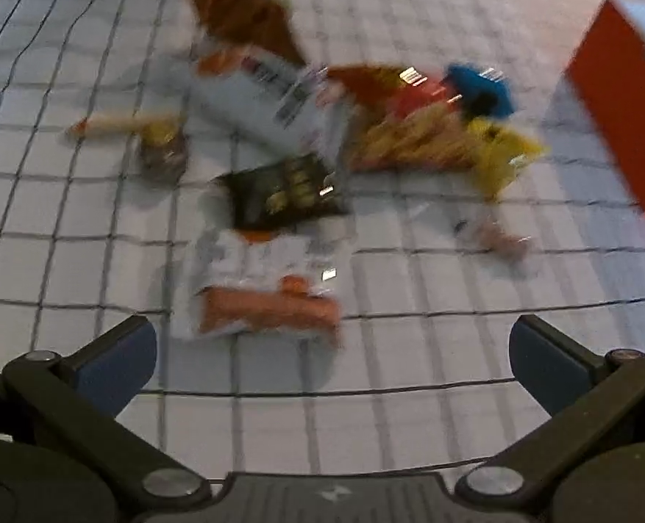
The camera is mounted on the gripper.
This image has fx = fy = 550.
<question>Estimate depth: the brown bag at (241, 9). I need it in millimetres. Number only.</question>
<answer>380</answer>
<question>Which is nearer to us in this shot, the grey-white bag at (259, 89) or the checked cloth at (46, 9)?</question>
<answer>grey-white bag</answer>
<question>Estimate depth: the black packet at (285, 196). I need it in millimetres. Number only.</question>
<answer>336</answer>
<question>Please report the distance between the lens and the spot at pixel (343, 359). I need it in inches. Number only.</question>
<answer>12.3</answer>
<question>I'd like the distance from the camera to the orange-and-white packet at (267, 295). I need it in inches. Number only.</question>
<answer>11.5</answer>
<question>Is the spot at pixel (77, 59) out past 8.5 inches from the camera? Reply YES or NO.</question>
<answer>YES</answer>
